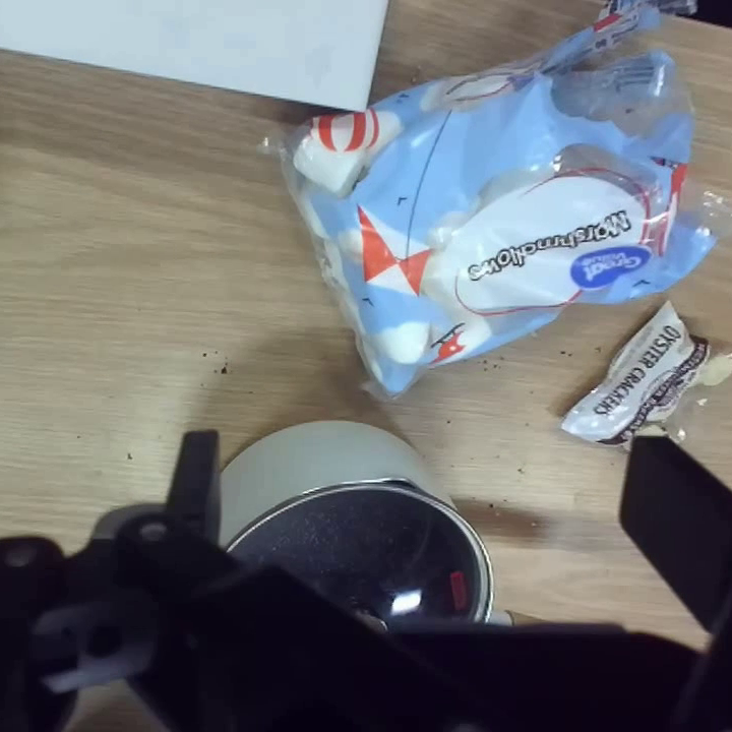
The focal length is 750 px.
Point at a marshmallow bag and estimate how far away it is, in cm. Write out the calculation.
Location: (501, 212)
Edge pixels: (322, 271), (692, 123)
Span in pixels = √((692 - 322)² + (271 - 123)²) = 399 px
Physical span ≈ 18.2 cm
Depth = focal length × physical span / span in pixels = 750 × 18.2 / 399 = 34.2 cm
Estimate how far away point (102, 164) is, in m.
0.385
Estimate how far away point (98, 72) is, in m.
0.367
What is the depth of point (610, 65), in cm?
34.5
